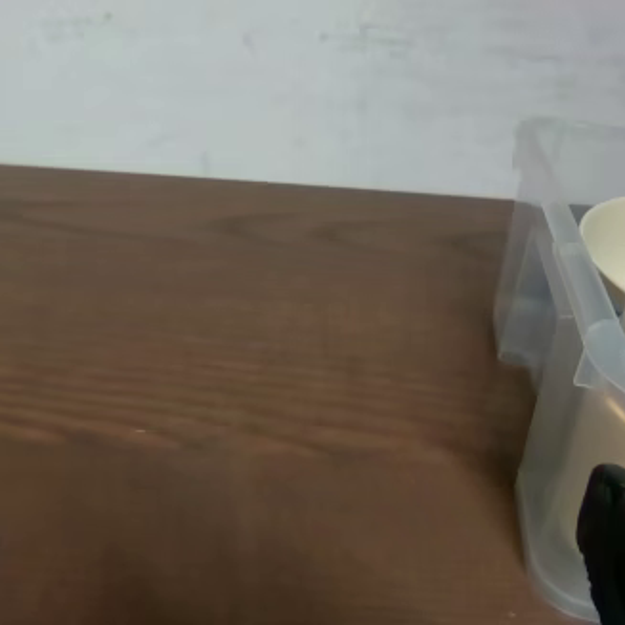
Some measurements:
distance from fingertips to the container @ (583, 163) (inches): 14.9
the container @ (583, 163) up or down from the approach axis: down
